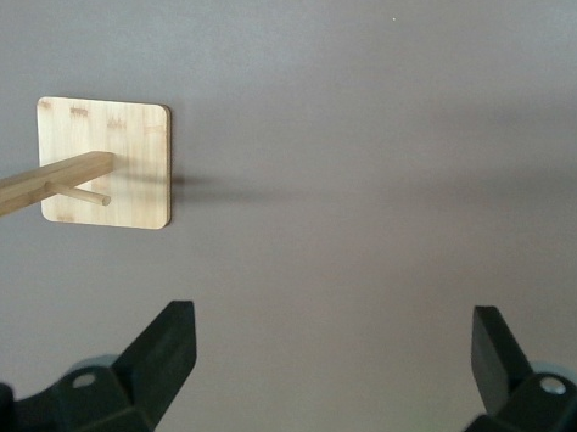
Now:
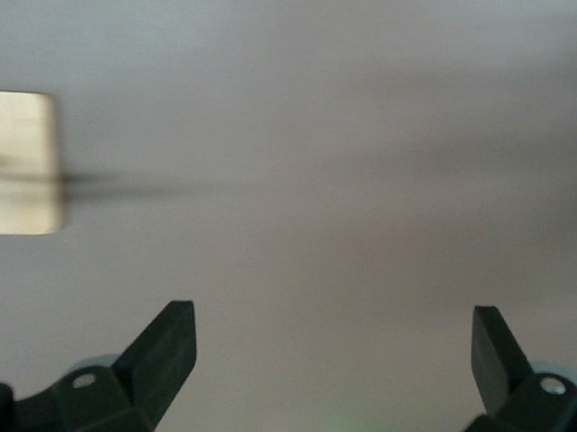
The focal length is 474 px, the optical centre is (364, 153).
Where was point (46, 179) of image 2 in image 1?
[161, 180]
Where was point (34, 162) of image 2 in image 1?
[152, 165]
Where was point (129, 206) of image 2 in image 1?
[228, 208]
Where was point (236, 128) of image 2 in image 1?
[326, 139]
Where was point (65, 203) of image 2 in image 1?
[176, 203]
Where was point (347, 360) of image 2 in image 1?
[422, 371]
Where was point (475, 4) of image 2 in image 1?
[558, 23]
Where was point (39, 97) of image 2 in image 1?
[158, 108]
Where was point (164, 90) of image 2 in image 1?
[264, 103]
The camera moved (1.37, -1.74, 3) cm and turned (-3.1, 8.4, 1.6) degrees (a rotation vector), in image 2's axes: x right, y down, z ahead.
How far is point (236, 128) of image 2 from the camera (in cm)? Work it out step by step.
Same point in image 1: (326, 139)
Lens distortion: small
With the camera's turn undone = (326, 139) rotated by (3.1, -8.4, -1.6) degrees = (254, 115)
Shift in x = 254 - 236 = 18 px
Pixels from centre = 254 - 364 = -110 px
Depth = (focal length * move right - pixels from centre * move ahead) / shift = (474 * 1.37 - (-110) * 3) / 18 = (649.38 - (-330)) / 18 = 979.38 / 18 = 54.4 cm
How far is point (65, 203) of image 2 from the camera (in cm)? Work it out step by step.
Same point in image 1: (176, 203)
Lens distortion: small
With the camera's turn undone = (176, 203) rotated by (3.1, -8.4, -1.6) degrees = (92, 186)
Shift in x = 92 - 65 = 27 px
Pixels from centre = 92 - 364 = -272 px
Depth = (focal length * move right - pixels from centre * move ahead) / shift = (474 * 1.37 - (-272) * 3) / 27 = (649.38 - (-816)) / 27 = 1465.38 / 27 = 54.3 cm
